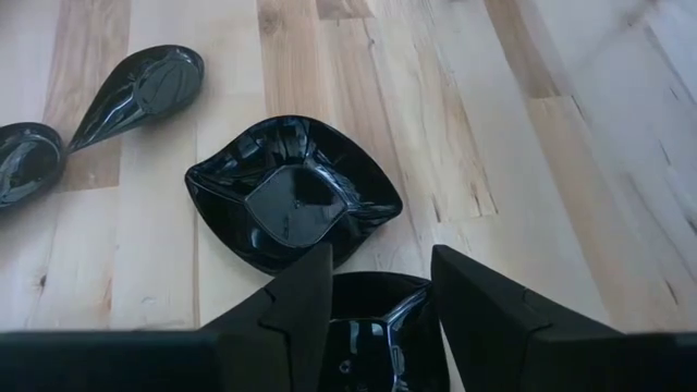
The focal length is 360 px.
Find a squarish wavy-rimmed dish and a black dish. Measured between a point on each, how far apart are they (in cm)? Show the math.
Squarish wavy-rimmed dish: at (292, 193), depth ≈ 18.4 cm
Black dish: at (365, 328), depth ≈ 15.7 cm
Gap across the image ≈ 7.0 cm
Depth gap = 18.4 - 15.7 = 2.7 cm
Distance = sqrt(gap across the image^2 + depth gap^2) = sqrt(7.0^2 + 2.7^2) = 7.5 cm
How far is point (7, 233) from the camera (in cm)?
18.8
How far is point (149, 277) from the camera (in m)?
0.185
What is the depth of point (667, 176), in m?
0.232
